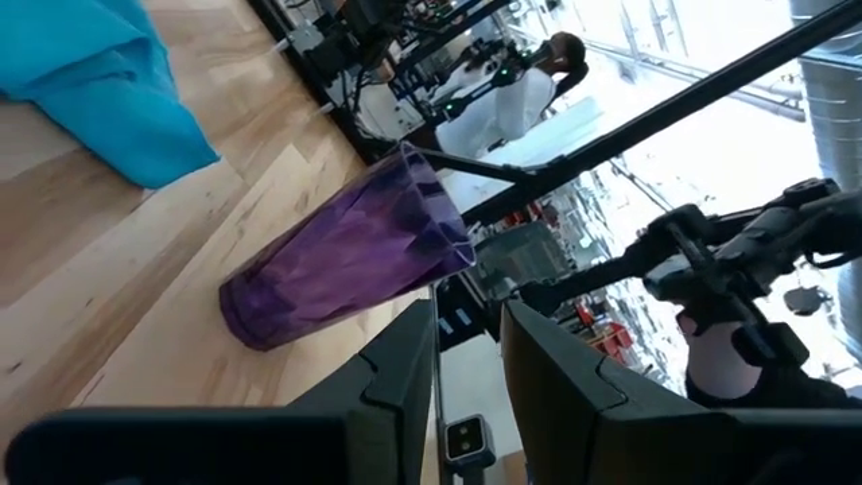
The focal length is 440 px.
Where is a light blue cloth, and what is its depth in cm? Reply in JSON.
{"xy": [85, 66], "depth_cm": 23.9}
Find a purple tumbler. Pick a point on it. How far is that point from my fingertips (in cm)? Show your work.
Where the fingertips would meet: pixel (474, 322), depth: about 11.0 cm
Purple tumbler: pixel (381, 241), depth: about 25.3 cm
Forward = object depth - fingertip depth = 25.3 - 11.0 = 14.3 cm
Right of the fingertips: about -4.0 cm
Down from the fingertips: about -2.2 cm
Total distance = sqrt(forward^2 + right^2 + down^2) = sqrt(14.3^2 + (-4.0)^2 + (-2.2)^2) = 15.0 cm
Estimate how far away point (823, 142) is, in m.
2.515
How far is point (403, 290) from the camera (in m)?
0.273
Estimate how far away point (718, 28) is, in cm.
332.0
